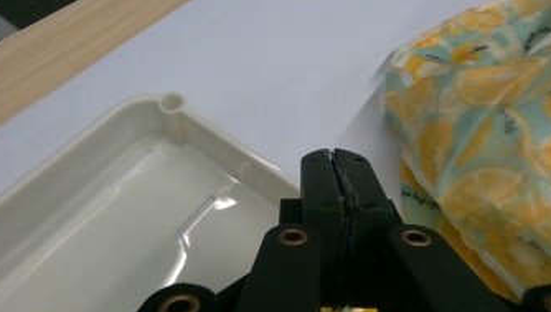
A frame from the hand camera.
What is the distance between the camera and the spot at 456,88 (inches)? 7.9 in
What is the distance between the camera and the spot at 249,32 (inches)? 12.6 in
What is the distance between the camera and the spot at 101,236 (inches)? 8.7 in
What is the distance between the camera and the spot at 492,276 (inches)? 7.9 in
